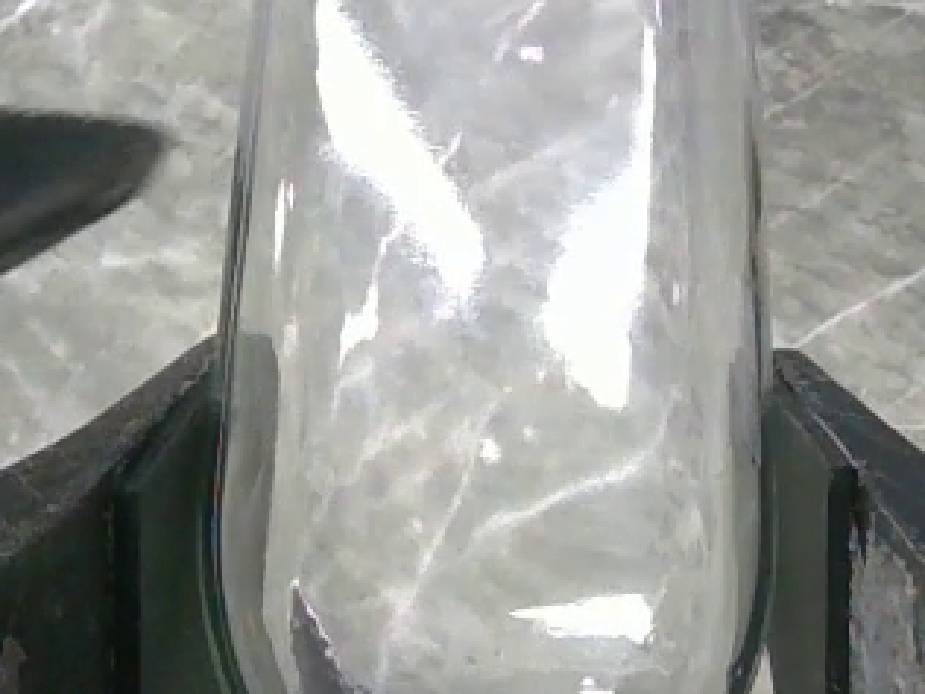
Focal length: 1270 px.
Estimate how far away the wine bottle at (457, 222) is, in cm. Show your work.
Real size ≈ 5.2 cm
Edges: (235, 222), (756, 222)
Size in the image = 756 − 235 = 521 px
Distance = focal length × real size ÷ size in the image = 1270 × 5.2 ÷ 521 = 12.7 cm
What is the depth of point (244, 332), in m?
0.122
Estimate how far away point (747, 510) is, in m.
0.120
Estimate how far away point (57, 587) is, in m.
0.082
